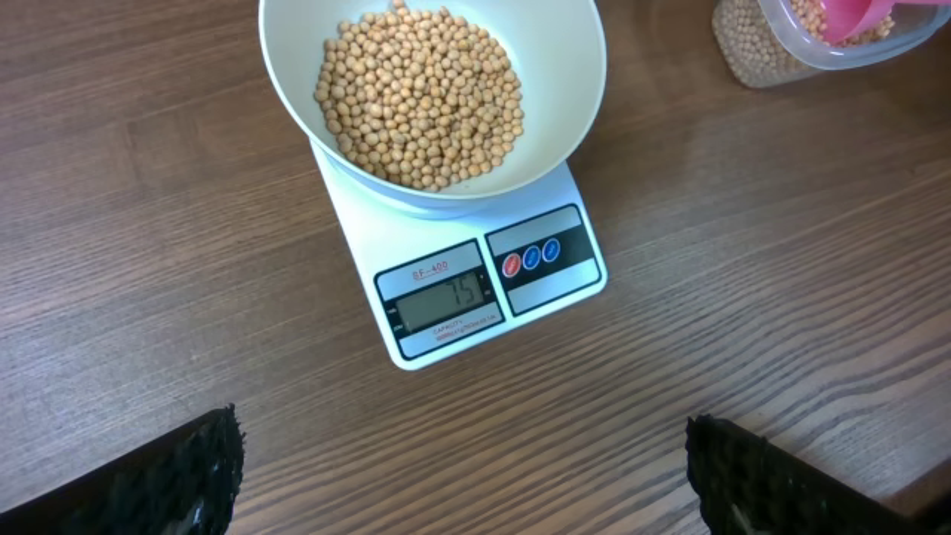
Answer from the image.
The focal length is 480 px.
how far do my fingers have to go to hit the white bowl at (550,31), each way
It needs 1.7 in right, 2.9 in up and 9.4 in forward.
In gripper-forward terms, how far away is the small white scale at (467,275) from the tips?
Something like 7.7 in.
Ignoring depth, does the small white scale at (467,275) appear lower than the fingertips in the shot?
No.
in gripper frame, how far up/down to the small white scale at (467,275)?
The up/down offset of the small white scale at (467,275) from the tool axis, in the tool frame, is 2.5 in down.
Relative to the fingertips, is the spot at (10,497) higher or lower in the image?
In the image, the spot at (10,497) appears lower than the fingertips.
